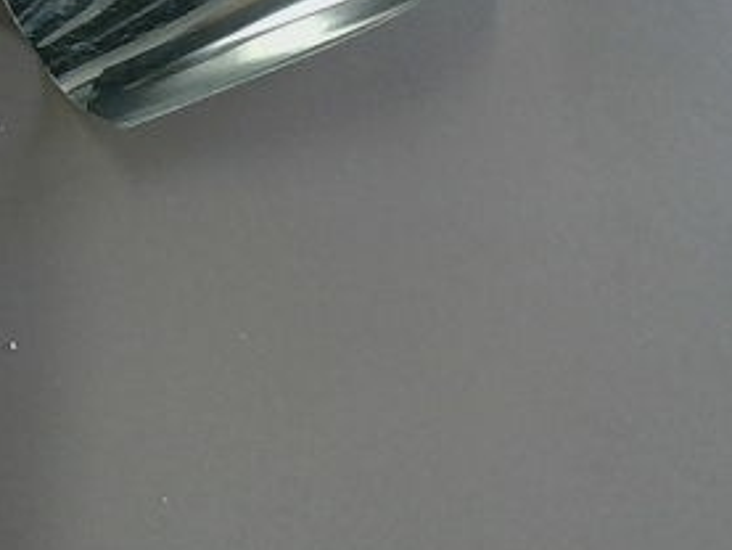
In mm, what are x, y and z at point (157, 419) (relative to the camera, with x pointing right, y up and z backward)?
(-60, -41, -353)

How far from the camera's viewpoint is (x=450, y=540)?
0.36m

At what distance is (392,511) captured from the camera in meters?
0.36

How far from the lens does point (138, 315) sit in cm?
35.0

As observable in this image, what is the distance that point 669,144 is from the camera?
353 millimetres

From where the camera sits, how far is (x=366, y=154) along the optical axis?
1.143 feet

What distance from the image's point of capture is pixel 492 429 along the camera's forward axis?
35.9 cm

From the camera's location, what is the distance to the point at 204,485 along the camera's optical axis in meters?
0.36

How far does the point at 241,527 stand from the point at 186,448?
28 mm

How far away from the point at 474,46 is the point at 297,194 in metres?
0.07

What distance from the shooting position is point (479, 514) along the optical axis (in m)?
0.36

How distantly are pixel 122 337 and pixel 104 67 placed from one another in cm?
7.7

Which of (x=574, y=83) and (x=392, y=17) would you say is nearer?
(x=392, y=17)

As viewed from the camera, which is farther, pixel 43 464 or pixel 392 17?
pixel 43 464

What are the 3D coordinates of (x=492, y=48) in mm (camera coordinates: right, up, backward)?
(36, 65, -347)

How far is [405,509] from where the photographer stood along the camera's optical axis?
36.0cm

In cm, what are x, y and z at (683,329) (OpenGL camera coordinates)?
(9.2, -1.5, -35.9)

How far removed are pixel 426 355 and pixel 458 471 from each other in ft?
0.11

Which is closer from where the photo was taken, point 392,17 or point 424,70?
point 392,17

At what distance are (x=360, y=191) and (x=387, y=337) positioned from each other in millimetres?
43

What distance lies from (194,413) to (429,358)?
69 millimetres
